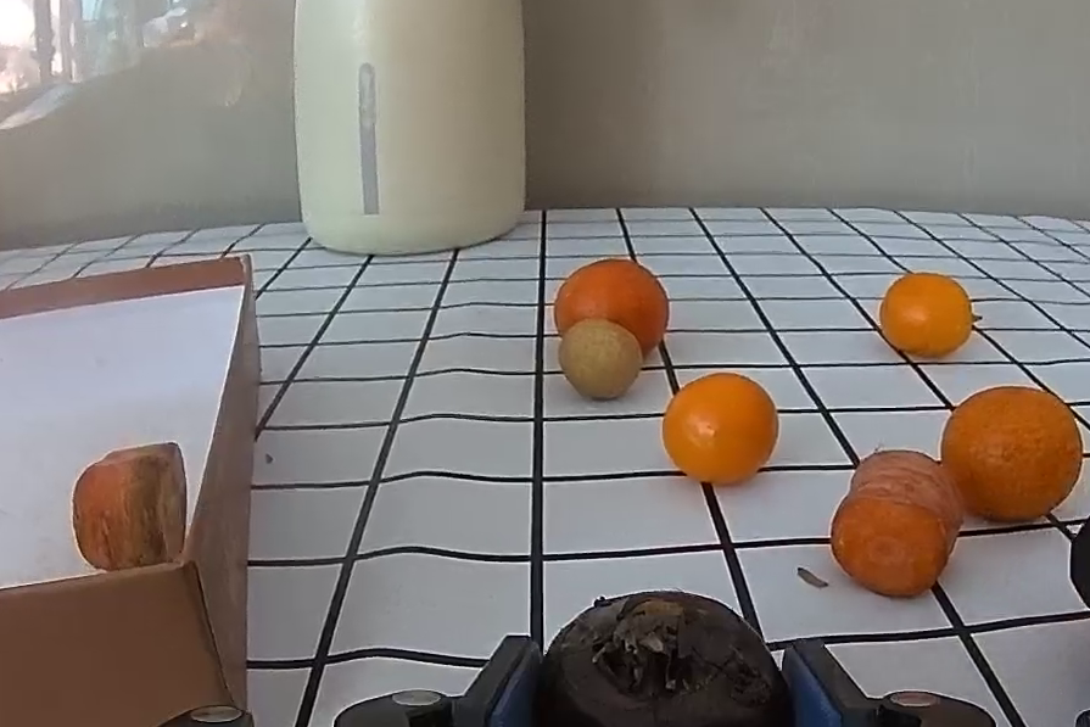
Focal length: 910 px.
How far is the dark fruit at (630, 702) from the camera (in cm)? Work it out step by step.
True span ~ 3.6 cm
Endpoints: (541, 711), (786, 687)
Span in pixels = sqrt((786 - 541)**2 + (711 - 687)**2) = 246 px
Depth = focal length * true span / span in pixels = 910 * 3.6 / 246 = 13.3 cm
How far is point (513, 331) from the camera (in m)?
0.366
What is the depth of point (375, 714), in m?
0.095
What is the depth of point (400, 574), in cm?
21.1
